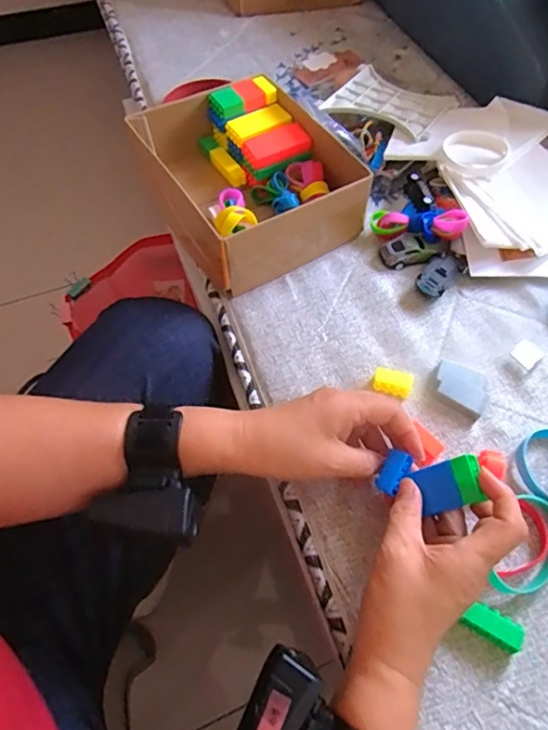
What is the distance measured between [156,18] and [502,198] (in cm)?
63.9

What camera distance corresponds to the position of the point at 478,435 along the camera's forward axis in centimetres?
43.8

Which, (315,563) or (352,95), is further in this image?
(352,95)

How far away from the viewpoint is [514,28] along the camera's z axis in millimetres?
617

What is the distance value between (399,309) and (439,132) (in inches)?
9.49

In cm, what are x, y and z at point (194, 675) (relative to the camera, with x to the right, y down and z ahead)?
(-9.9, 40.4, 74.1)

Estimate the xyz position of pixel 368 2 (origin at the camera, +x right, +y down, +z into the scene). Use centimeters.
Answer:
(16.2, -61.2, 83.8)

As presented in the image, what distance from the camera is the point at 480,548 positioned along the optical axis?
12.83 inches

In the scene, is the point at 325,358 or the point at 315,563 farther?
the point at 325,358

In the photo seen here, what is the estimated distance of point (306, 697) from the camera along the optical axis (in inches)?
12.55

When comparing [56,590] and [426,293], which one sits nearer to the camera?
[56,590]

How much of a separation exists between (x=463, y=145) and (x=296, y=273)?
0.24 metres

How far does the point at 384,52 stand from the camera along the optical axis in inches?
29.65

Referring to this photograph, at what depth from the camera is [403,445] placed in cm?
39.1

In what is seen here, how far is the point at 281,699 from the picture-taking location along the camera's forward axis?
1.044 feet

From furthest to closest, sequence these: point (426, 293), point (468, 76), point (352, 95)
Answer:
point (468, 76) > point (352, 95) > point (426, 293)

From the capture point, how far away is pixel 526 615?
0.37m

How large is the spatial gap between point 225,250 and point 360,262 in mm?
152

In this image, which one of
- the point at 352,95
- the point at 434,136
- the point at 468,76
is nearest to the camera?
the point at 434,136

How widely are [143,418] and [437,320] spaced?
28.7cm

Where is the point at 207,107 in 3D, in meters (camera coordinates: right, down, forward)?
(-0.070, -0.290, 0.577)

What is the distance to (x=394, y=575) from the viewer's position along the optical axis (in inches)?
13.10

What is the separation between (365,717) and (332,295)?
336 millimetres
